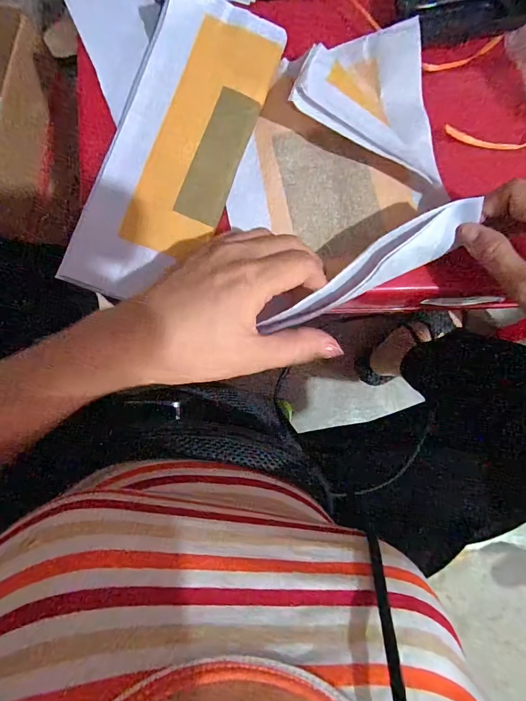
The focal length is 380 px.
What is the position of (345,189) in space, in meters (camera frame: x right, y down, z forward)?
(0.065, -0.127, 0.303)

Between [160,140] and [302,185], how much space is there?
11.1 cm

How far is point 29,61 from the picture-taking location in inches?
22.33

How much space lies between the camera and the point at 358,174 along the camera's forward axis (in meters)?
0.304

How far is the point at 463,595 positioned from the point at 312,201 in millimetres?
863

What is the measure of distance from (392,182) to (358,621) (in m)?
0.295

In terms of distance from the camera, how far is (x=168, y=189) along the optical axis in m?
0.280

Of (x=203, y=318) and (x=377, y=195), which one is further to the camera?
(x=377, y=195)

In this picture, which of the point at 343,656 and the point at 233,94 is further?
the point at 233,94

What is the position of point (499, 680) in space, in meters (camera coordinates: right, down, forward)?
(0.447, 0.626, 0.724)

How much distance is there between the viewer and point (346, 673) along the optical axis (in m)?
0.162

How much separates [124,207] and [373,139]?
193 millimetres

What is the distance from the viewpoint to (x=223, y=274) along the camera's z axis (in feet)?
0.673

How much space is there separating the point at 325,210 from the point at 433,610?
0.884 ft

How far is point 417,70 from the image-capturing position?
0.983ft

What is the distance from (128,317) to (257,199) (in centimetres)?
15.0

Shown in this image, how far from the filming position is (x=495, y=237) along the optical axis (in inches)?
10.01

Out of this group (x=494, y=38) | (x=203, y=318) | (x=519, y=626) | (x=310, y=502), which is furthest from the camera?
(x=519, y=626)

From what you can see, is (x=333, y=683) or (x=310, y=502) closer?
(x=333, y=683)

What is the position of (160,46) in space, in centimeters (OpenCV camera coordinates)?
(-7.9, -23.3, 29.3)

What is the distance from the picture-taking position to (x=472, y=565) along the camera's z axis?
791 millimetres

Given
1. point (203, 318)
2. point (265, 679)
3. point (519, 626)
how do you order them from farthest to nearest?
point (519, 626) > point (203, 318) > point (265, 679)

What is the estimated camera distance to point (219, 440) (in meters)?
0.417
